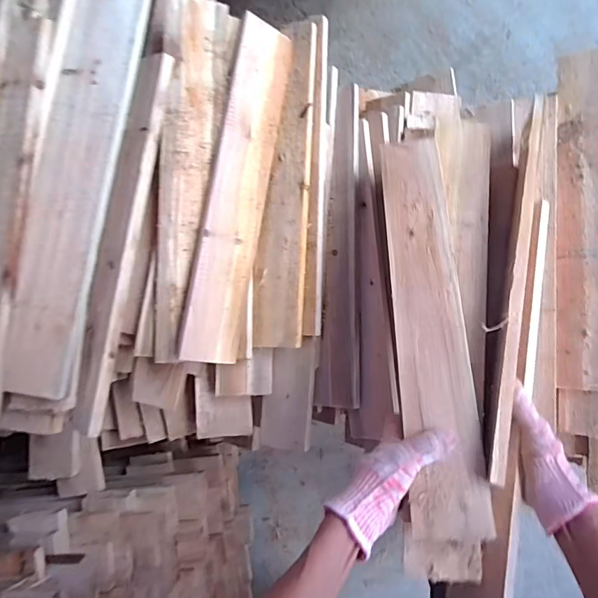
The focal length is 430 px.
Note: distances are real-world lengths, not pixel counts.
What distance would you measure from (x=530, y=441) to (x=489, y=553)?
0.127 m

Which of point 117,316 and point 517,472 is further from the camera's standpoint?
point 117,316

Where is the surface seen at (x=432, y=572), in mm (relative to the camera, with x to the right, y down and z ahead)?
(143, 282, 461)

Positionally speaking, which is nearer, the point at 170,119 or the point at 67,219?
the point at 67,219

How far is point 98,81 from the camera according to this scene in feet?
1.727

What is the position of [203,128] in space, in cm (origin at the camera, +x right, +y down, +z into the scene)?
(-12.8, -23.9, 60.6)

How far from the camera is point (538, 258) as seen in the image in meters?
0.532

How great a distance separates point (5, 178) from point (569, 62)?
0.759 metres

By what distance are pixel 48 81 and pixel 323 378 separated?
0.519 m

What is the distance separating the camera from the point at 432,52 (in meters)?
0.999

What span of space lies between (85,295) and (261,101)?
35.4 cm

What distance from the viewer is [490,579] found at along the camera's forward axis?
0.460 metres

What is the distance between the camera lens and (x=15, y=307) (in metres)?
0.517

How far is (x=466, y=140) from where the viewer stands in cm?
58.3

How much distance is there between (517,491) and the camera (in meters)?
0.467

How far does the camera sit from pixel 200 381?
70.0cm

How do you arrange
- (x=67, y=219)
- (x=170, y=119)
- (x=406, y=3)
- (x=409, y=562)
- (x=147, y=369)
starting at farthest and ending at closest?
(x=406, y=3), (x=147, y=369), (x=170, y=119), (x=67, y=219), (x=409, y=562)

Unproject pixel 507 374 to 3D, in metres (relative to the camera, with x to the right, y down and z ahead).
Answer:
(0.228, 0.080, 0.453)

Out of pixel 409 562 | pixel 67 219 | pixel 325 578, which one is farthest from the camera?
pixel 67 219

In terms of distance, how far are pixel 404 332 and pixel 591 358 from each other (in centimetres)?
29.7

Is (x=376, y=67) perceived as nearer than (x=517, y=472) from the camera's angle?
No

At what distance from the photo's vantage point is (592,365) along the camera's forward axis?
0.571m

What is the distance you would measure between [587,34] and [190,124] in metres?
0.967
